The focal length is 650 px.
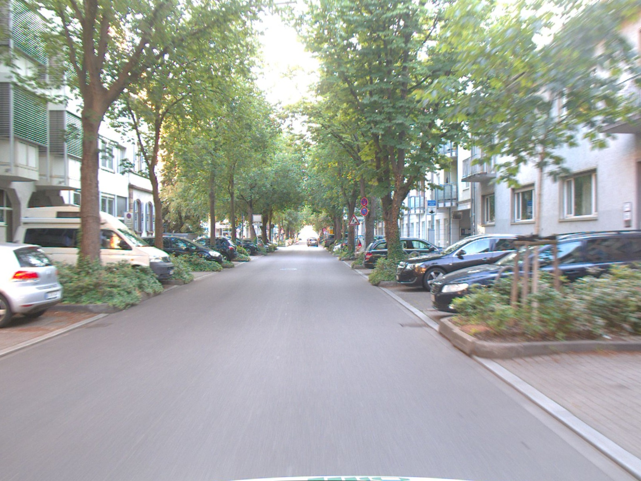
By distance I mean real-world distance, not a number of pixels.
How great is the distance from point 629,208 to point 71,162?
21.0 meters

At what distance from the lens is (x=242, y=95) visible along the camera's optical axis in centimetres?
2442

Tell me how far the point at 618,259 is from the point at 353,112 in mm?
13828

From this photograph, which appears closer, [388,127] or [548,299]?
[548,299]

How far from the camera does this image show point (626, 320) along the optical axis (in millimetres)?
8951

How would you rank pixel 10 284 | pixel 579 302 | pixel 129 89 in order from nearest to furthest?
pixel 579 302 < pixel 10 284 < pixel 129 89

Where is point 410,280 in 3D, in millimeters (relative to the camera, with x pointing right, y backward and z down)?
(2531, -18231, 1087)

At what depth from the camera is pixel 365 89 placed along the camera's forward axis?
63.9ft

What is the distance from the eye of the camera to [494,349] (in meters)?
8.33

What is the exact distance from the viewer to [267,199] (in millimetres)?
70476

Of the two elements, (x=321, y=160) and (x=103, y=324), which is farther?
(x=321, y=160)

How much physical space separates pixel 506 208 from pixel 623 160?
11.0m

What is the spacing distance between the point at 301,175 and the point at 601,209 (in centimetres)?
4820

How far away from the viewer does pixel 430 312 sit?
13.4 m

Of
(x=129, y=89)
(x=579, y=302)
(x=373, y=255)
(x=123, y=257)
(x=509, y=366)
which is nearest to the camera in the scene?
(x=509, y=366)

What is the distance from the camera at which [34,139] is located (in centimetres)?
2291

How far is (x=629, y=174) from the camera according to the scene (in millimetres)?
18023

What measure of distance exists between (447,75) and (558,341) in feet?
13.4

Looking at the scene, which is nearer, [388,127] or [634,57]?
[634,57]

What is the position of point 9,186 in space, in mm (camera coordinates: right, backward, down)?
(-11421, -23791, -1882)

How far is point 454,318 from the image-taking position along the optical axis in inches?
428

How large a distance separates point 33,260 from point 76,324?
1386mm

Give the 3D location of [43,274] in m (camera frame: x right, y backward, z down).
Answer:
(-5.19, -12.17, 0.61)
